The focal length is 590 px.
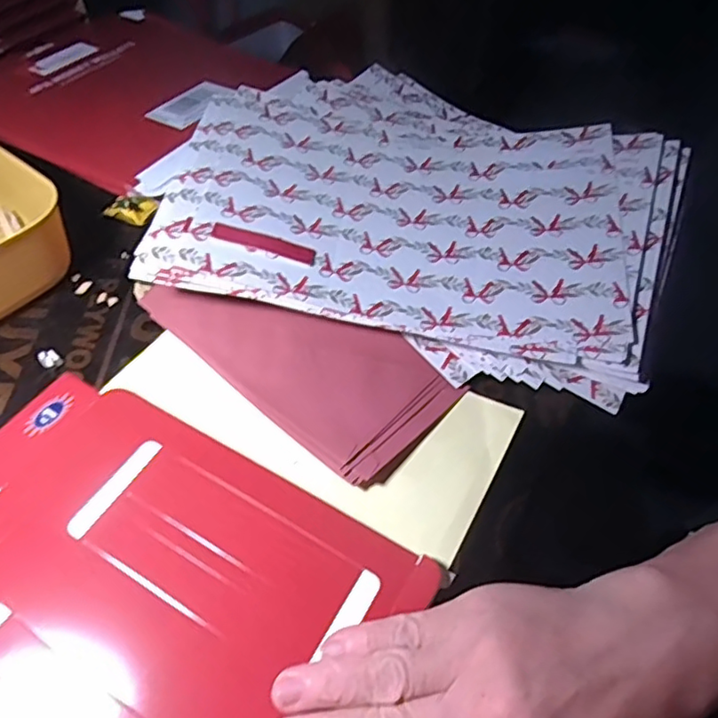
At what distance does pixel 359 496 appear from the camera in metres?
0.303

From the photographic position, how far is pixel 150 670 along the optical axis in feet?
0.833

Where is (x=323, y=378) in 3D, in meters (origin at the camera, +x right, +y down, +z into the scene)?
(-0.021, 0.011, 0.338)

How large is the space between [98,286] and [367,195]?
18.8 cm

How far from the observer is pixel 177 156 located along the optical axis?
392mm

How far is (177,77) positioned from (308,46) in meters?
0.759

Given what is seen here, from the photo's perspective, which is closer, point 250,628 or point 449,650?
point 449,650

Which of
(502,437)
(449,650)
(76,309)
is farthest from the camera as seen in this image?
(76,309)

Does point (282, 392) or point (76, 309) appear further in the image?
point (76, 309)

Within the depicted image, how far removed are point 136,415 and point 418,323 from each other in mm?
167

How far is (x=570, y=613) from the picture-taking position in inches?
9.28

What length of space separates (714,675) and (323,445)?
0.191 metres

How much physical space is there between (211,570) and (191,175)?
0.238 metres

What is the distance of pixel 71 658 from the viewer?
25.7 centimetres

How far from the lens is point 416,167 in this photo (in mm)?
413

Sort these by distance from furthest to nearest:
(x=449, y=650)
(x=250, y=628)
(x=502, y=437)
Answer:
(x=502, y=437) → (x=250, y=628) → (x=449, y=650)

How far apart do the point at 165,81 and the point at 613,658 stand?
0.524 meters

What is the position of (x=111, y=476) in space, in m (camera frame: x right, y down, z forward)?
(-0.128, 0.061, 0.305)

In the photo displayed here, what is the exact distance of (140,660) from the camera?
25.6 centimetres

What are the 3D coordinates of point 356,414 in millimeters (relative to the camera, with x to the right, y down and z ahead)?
(-1, 31, 326)

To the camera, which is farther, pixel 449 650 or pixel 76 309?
pixel 76 309

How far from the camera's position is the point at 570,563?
622 millimetres

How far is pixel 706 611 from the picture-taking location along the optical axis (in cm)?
23.8
